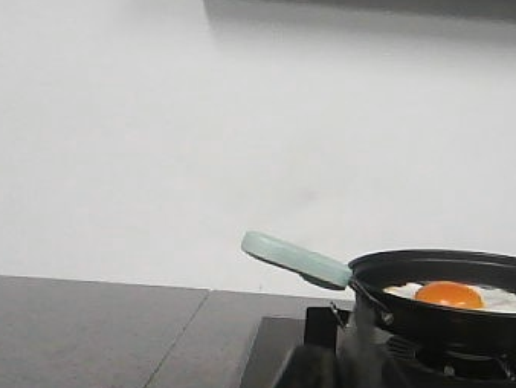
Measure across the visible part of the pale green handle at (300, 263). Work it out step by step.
Actual span ≈ 6.2 cm
Opposite edges: (243, 240), (348, 282)
Span in the image = sqrt((348 - 243)^2 + (282 - 240)^2) = 113 px
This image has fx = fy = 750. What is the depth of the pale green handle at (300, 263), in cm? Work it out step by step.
Distance = focal length * actual span / span in the image = 750 * 6.2 / 113 = 41.2 cm
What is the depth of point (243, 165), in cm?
73.4
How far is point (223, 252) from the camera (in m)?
0.752
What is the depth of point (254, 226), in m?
0.747
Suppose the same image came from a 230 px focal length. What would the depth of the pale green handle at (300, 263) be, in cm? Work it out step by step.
Distance = focal length * actual span / span in the image = 230 * 6.2 / 113 = 12.6 cm
